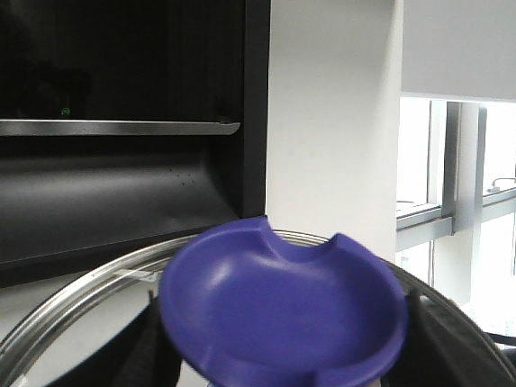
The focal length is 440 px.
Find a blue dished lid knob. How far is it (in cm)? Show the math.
Pixel: (281, 321)
Endpoints: (160, 287), (402, 340)
Span in the image = √((402 - 160)² + (340 - 287)²) = 248 px
True span ≈ 5.8 cm
Depth = focal length × true span / span in the image = 440 × 5.8 / 248 = 10.3 cm
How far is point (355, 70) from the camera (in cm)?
69.5
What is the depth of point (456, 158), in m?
1.659
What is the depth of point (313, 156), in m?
0.654
